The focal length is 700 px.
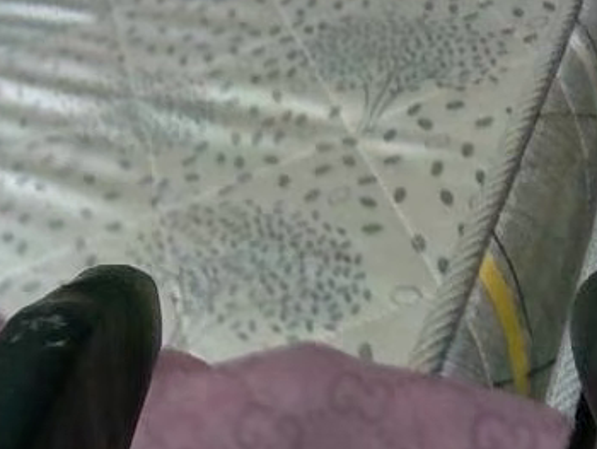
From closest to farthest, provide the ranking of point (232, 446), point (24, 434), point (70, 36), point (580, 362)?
1. point (24, 434)
2. point (580, 362)
3. point (232, 446)
4. point (70, 36)

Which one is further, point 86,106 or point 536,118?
point 86,106

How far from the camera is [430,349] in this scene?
0.766 feet

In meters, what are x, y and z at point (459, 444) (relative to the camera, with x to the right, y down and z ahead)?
(0.040, 0.054, 0.166)

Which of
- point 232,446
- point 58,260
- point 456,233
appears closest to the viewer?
point 232,446

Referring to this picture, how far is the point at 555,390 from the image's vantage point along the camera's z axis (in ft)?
0.87

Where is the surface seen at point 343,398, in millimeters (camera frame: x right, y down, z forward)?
(12, 46, 179)

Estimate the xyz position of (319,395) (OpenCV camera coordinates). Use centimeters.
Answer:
(0.6, 4.5, 18.0)

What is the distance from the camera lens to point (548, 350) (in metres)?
0.26

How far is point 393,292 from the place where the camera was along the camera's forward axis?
0.25 metres

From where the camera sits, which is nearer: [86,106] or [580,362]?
[580,362]

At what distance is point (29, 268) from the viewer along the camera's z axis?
0.31m

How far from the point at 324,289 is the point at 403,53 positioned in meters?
0.15

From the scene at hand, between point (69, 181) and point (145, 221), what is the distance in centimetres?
6.1

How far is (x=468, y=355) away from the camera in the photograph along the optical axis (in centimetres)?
23.5

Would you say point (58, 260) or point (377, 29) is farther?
point (377, 29)

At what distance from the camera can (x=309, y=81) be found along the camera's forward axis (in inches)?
14.12

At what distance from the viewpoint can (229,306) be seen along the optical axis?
0.879ft

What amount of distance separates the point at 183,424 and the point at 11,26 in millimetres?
397

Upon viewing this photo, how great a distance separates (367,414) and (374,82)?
0.677 ft

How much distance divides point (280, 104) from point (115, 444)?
0.28m

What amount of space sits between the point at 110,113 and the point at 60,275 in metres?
0.12

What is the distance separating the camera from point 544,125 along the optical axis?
11.84 inches
